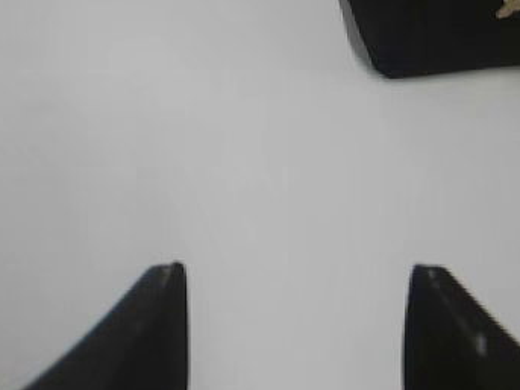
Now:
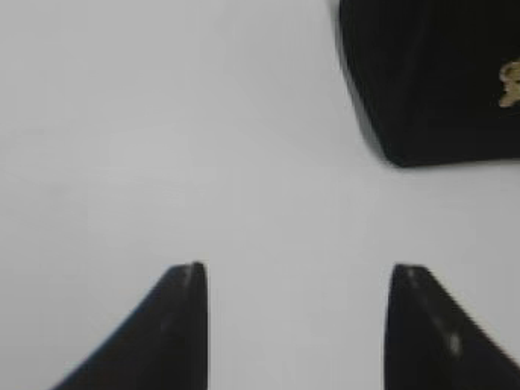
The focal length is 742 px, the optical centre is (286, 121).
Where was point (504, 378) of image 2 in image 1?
on the gripper
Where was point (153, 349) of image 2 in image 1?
on the gripper
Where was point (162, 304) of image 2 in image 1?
on the gripper
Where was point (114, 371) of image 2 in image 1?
on the gripper
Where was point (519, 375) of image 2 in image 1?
on the gripper
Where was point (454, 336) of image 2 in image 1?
on the gripper
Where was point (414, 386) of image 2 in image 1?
on the gripper
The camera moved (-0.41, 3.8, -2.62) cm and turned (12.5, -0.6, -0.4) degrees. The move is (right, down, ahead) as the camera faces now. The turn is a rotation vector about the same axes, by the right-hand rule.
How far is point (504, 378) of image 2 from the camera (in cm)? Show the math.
Same point in image 1: it moves with the camera, so can't triangulate
Depth by eye ≈ 8.4 cm
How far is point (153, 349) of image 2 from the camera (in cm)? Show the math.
Same point in image 1: it moves with the camera, so can't triangulate
Depth by eye ≈ 8.9 cm
